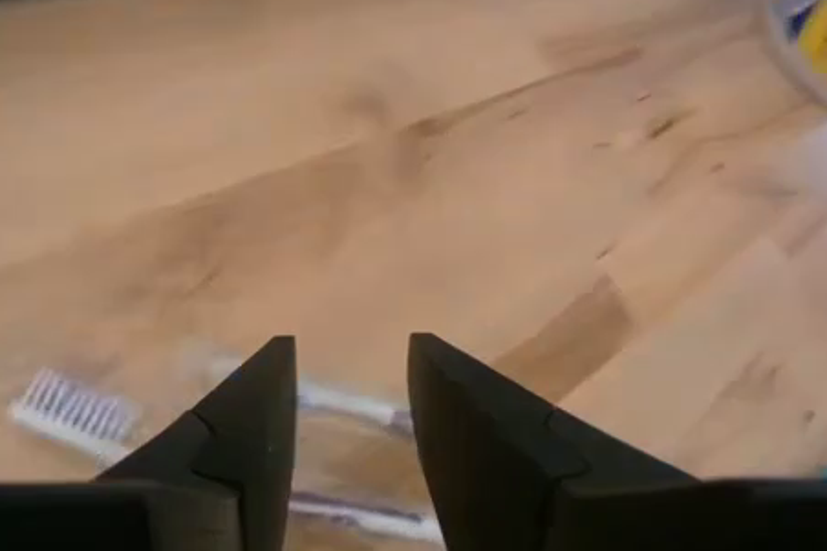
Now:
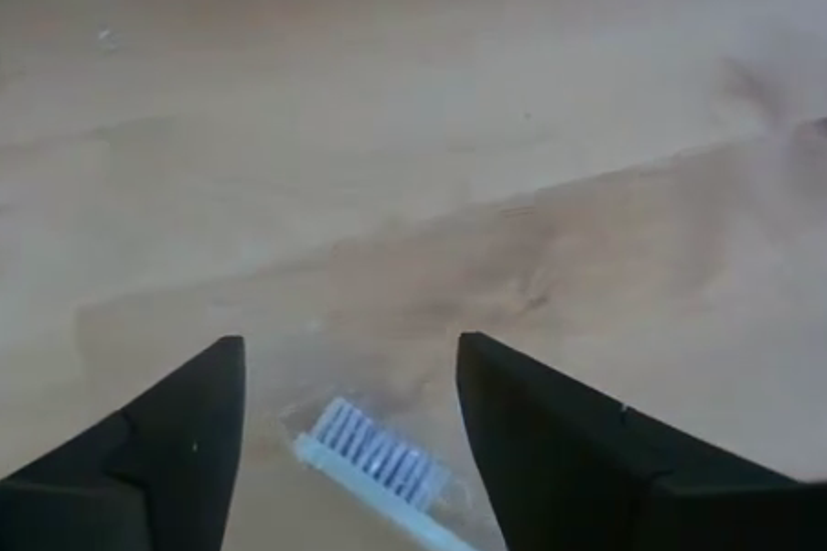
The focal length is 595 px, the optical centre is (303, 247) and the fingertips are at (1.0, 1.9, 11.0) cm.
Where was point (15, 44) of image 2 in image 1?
out of view
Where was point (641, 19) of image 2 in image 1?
[281, 58]
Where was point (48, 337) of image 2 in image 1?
out of view
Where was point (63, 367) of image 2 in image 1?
out of view
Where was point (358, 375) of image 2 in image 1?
[63, 350]
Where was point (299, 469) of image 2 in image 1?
[14, 428]
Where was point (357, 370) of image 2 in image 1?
[63, 347]
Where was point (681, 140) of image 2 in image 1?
[307, 148]
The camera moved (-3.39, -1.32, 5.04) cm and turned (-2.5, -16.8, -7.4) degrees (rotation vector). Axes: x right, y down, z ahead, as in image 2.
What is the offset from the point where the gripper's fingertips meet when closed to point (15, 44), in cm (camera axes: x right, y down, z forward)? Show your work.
In image 1: out of view, so can't triangulate
Depth by eye ≈ 15.7 cm
Right of the camera = (x - centre x) * depth / focal length = (15 - 303) * 15.7 / 595 = -7.6 cm
Down from the camera = (y - centre y) * depth / focal length = (44 - 247) * 15.7 / 595 = -5.4 cm
From the fingertips = (right, down, depth) - fingertips = (-7.6, -5.4, 15.7) - (1.0, 1.9, 11.0) = (-8.6, -7.3, 4.7) cm
Between the fingers? no
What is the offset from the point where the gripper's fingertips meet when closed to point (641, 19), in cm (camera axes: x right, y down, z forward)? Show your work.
In image 1: (281, 58)
Lens distortion: small
With the camera's turn undone = (281, 58) rotated by (2.5, 16.8, 7.4) degrees = (488, 31)
Parallax in x = 488 - 641 = -153 px
Pixels from centre = 488 - 303 = 185 px
Depth = (focal length * move right - pixels from centre * move ahead) / parallax = (595 * (-3.39) - 185 * 5.04) / (-153) = (-2017.05 - 932.4) / (-153) = -2949.45 / (-153) = 19.3 cm
Right of the camera ≈ 11.1 cm
Down from the camera ≈ -7.5 cm
From the fingertips = (right, down, depth) - fingertips = (11.1, -7.5, 19.3) - (1.0, 1.9, 11.0) = (10.1, -9.4, 8.3) cm
Between the fingers? no
